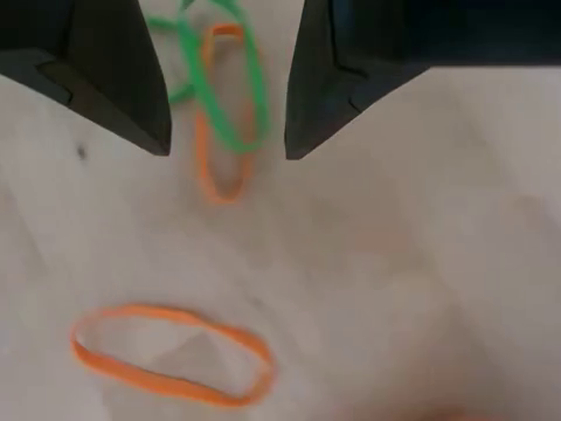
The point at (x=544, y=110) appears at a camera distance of 16.4 centimeters.
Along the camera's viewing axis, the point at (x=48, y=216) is 15.4 centimeters out.
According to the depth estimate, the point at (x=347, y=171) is 15.9 centimeters from the camera.
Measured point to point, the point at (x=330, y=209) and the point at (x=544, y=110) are 10.0 centimeters apart.
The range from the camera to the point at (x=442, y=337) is 14.9 centimeters.
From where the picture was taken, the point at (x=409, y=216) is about 15.6 centimeters away.
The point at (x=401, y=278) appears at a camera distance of 15.3 centimeters.
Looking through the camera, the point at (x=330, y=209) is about 15.6 centimeters away.
